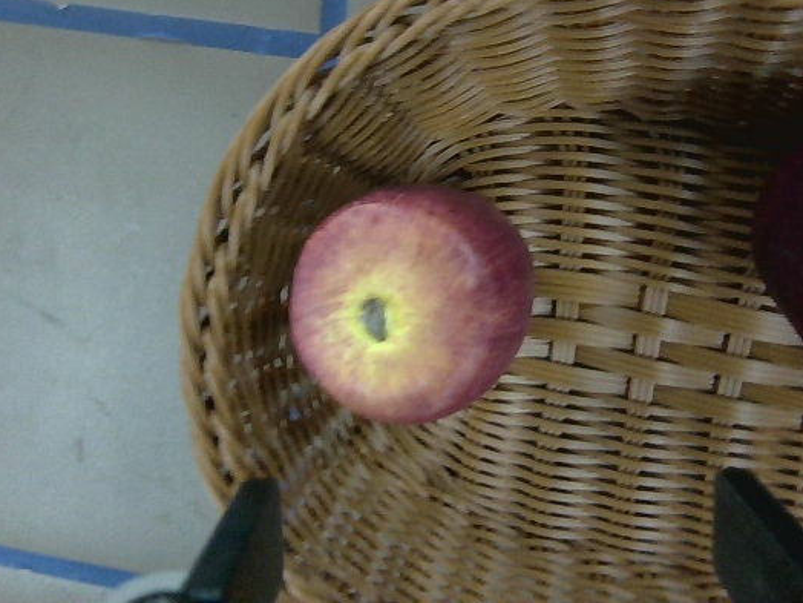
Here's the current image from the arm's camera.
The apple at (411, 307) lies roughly six centimetres from the fingertips.
